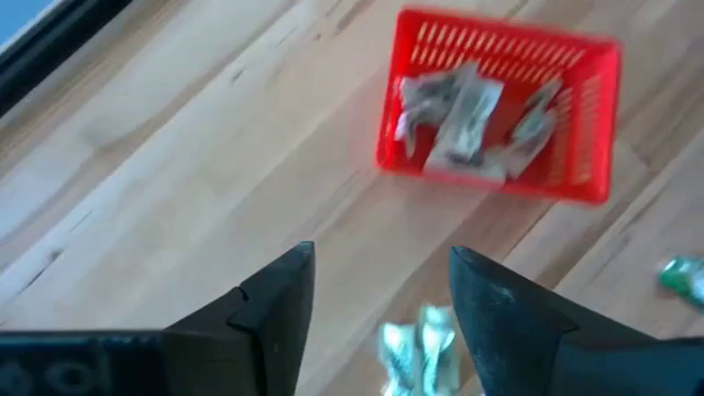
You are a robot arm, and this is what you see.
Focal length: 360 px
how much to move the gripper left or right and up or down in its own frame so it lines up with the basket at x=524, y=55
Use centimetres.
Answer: right 11.3 centimetres, up 6.7 centimetres
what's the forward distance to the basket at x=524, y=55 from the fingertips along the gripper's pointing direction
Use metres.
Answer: 0.183 metres
